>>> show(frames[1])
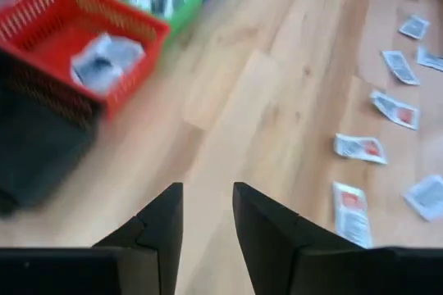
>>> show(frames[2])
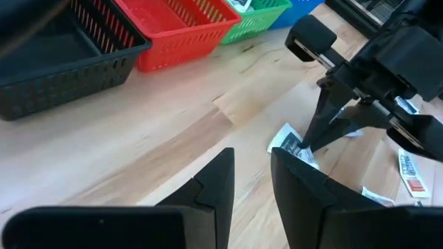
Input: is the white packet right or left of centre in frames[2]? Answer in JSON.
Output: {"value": "right"}
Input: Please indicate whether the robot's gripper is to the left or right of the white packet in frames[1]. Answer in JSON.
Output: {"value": "left"}
